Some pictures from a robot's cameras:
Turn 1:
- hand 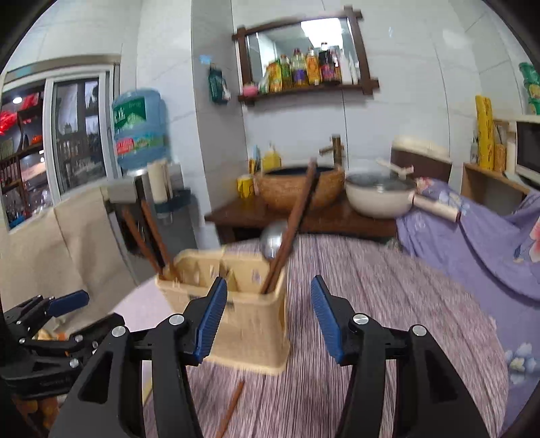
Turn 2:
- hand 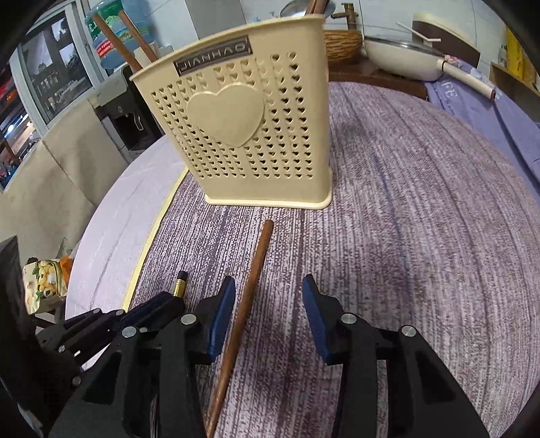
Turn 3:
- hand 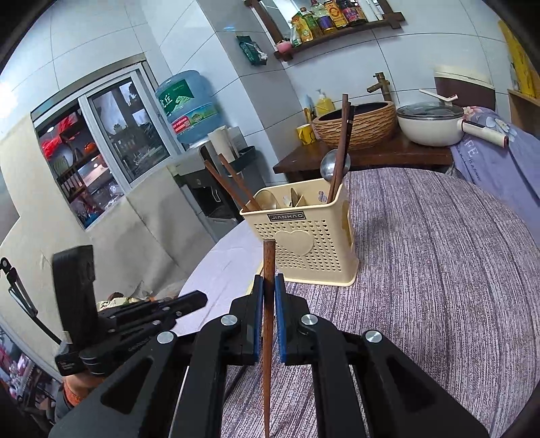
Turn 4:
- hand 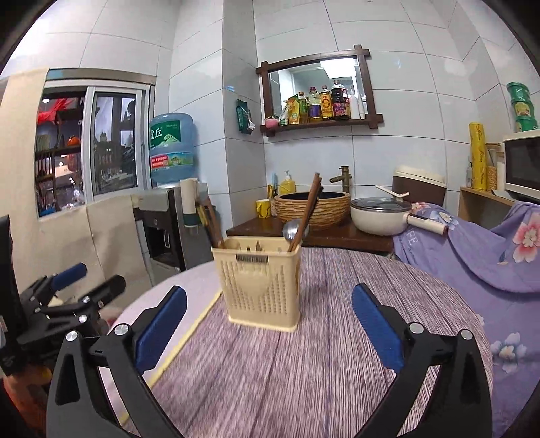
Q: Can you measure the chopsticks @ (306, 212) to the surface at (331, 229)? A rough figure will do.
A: around 0.62 meters
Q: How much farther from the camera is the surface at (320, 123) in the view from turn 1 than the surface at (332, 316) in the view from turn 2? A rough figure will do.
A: 0.90 meters
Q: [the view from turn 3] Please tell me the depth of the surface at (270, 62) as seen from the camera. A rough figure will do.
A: around 0.91 meters
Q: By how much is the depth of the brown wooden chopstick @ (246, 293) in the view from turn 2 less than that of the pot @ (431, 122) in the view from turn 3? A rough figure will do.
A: 0.29 meters
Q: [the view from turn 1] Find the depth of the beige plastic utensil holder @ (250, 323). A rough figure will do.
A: around 0.19 meters
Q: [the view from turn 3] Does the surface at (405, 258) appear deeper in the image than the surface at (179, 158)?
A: nope
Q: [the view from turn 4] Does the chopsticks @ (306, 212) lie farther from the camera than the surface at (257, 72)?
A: nope
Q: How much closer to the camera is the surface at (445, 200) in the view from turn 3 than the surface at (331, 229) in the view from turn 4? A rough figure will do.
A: 0.59 meters
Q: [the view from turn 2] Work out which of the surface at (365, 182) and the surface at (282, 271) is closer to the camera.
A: the surface at (282, 271)
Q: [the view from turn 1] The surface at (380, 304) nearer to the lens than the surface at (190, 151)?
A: yep
